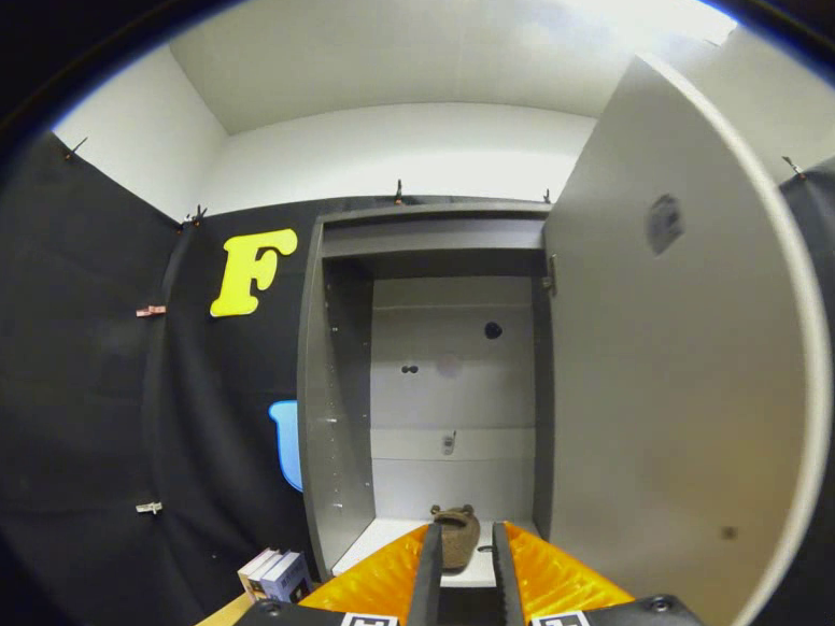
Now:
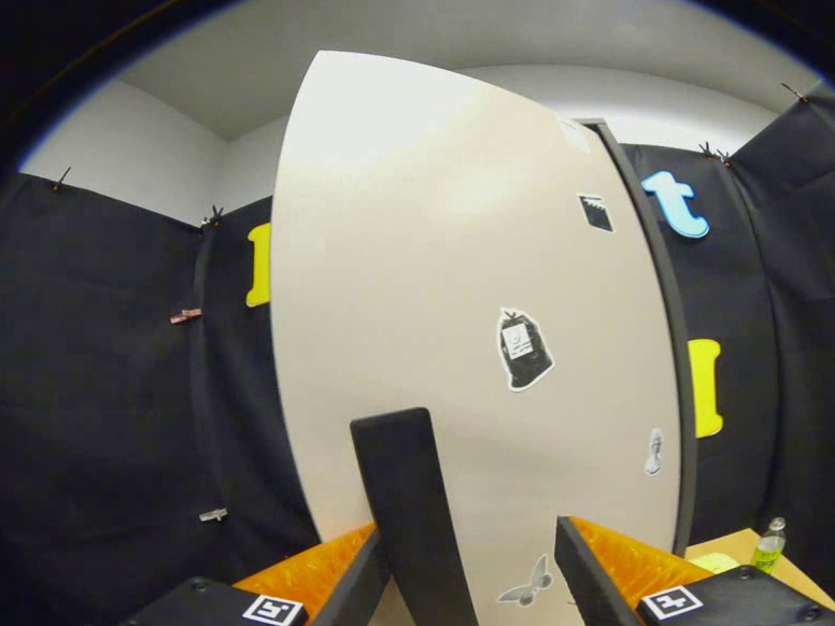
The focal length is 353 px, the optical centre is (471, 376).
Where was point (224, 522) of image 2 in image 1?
[158, 515]
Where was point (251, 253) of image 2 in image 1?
[224, 262]
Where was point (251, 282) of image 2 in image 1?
[218, 291]
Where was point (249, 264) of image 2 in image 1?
[219, 273]
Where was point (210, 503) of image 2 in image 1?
[146, 496]
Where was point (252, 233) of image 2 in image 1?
[229, 243]
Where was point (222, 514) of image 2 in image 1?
[157, 508]
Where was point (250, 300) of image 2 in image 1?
[215, 309]
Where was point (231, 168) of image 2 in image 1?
[225, 166]
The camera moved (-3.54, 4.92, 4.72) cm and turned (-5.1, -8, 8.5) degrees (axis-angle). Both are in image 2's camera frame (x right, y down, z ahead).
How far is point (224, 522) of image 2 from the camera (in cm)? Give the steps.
In image 1: (158, 515)
Lens distortion: too large to triangulate
Estimated depth ≈ 77.9 cm
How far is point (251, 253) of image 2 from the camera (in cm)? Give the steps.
In image 1: (224, 262)
Lens distortion: too large to triangulate
Estimated depth ≈ 86.9 cm
